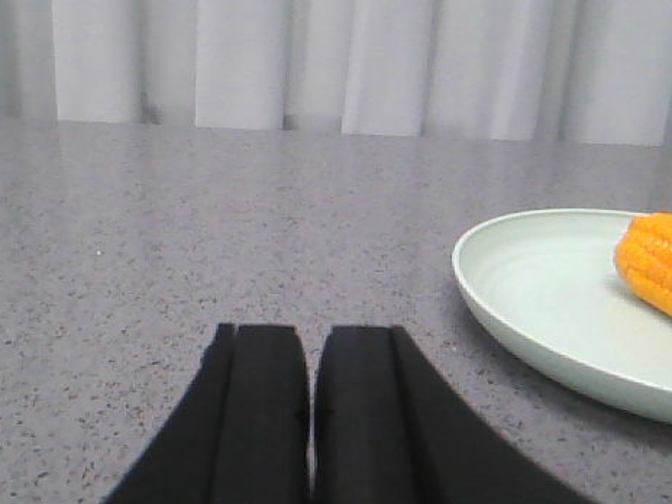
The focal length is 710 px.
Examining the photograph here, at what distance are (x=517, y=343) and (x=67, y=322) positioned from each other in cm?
20.4

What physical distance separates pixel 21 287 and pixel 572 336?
27.3 centimetres

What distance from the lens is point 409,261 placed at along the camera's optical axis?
41.8cm

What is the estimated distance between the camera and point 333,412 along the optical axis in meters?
0.10

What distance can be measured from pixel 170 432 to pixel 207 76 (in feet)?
2.13

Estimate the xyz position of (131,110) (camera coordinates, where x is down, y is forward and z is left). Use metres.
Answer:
(-0.142, 0.705, 0.207)

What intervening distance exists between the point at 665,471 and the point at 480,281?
0.14 m

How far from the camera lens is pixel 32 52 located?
0.69 meters

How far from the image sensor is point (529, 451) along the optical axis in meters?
0.26

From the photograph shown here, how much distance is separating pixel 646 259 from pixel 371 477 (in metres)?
0.31

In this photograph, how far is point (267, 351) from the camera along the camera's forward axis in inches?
4.22

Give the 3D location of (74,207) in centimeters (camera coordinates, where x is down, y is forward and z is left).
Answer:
(-3.0, 48.0, 17.8)

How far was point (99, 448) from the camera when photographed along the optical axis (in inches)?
9.98

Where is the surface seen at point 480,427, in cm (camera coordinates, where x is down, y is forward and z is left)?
(2.1, 8.6, -1.7)

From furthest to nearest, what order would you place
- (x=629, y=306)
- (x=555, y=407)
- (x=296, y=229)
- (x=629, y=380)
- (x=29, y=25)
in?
(x=29, y=25), (x=296, y=229), (x=629, y=306), (x=555, y=407), (x=629, y=380)

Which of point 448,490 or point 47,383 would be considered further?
point 47,383

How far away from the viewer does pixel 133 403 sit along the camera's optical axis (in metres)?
0.28

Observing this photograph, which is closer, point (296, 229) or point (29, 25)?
point (296, 229)

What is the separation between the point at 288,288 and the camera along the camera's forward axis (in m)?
0.38

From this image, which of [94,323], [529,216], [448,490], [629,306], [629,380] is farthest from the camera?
[529,216]

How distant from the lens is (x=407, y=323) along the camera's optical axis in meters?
0.35

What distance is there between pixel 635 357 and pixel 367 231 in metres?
0.19

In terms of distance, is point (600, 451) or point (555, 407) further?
point (555, 407)
